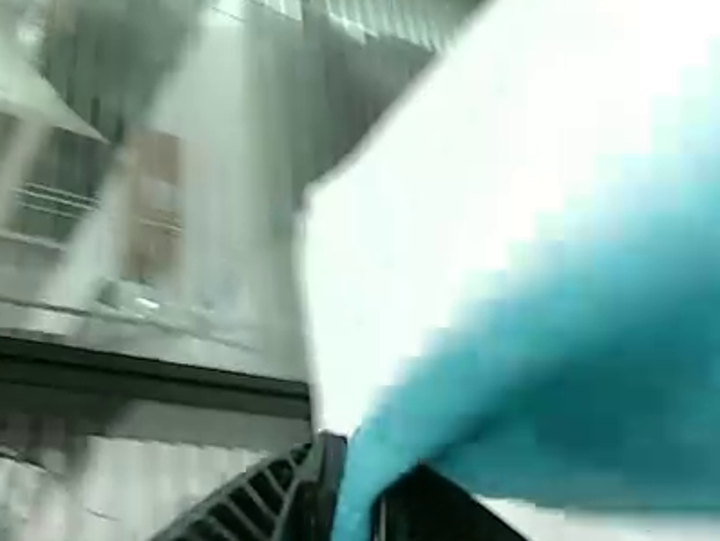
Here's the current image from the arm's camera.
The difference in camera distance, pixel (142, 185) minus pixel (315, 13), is -0.274 meters.
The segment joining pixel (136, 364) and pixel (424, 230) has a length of 0.239 meters.
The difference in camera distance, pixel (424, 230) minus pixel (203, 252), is -0.185 meters.
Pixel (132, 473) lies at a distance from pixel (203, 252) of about 0.233 meters.
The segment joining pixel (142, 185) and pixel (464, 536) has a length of 0.720 meters.
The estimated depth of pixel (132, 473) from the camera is 0.631 meters.
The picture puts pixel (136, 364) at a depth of 0.622 meters.
